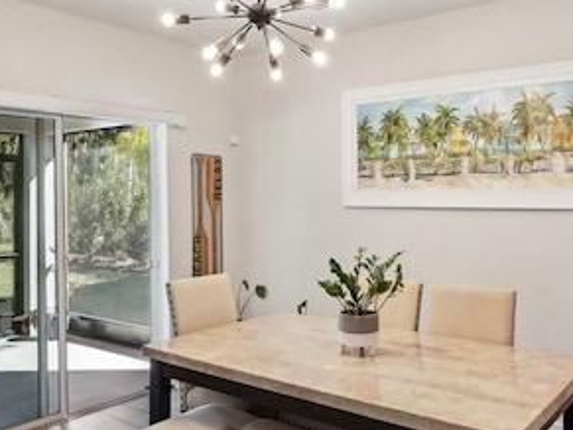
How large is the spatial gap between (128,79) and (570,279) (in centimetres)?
314

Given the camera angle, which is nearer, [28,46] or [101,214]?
[28,46]

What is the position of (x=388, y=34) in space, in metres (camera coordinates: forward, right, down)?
(4.07, 0.70, -1.24)

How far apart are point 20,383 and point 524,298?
318cm

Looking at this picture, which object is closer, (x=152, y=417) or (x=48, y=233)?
(x=152, y=417)

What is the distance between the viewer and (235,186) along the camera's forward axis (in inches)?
195

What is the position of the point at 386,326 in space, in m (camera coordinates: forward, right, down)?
(3.07, 0.51, 0.57)

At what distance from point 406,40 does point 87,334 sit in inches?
140

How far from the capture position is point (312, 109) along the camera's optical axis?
4.49m

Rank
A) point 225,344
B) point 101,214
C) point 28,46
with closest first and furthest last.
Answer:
point 225,344 → point 28,46 → point 101,214

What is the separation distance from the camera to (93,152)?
14.3 feet

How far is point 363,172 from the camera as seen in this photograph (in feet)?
13.8

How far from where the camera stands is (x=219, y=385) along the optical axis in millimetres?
2388

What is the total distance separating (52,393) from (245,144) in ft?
7.62

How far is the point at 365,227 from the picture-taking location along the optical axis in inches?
166

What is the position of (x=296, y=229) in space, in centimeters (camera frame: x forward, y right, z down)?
(461, 8, 11)

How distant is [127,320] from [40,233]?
1301 mm

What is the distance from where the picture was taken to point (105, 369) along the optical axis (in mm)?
4741

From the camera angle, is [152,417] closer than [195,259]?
Yes

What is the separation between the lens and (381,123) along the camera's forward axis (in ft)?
13.4

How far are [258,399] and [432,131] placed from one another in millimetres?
2269

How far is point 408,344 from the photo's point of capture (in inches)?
107

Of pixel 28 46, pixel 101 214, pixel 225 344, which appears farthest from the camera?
pixel 101 214
